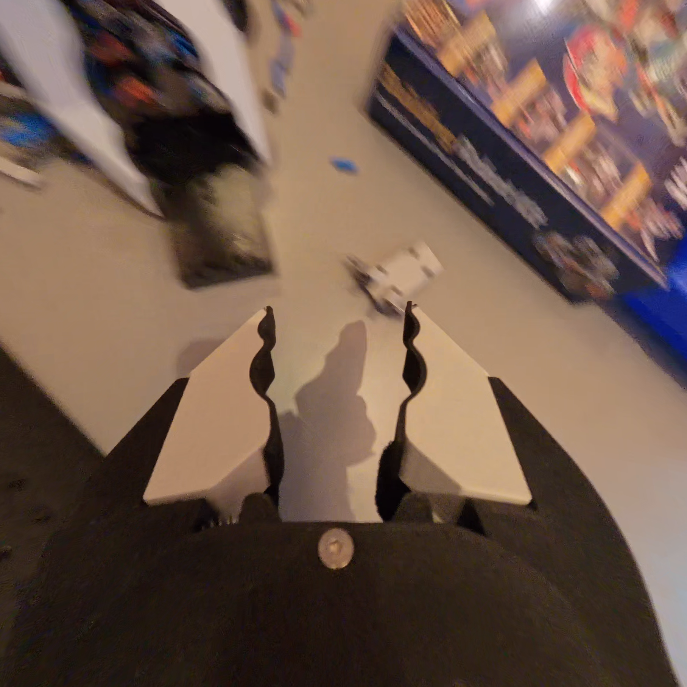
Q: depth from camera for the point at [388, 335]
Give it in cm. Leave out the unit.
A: 21.2
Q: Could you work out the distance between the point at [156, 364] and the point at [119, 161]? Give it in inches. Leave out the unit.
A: 4.4
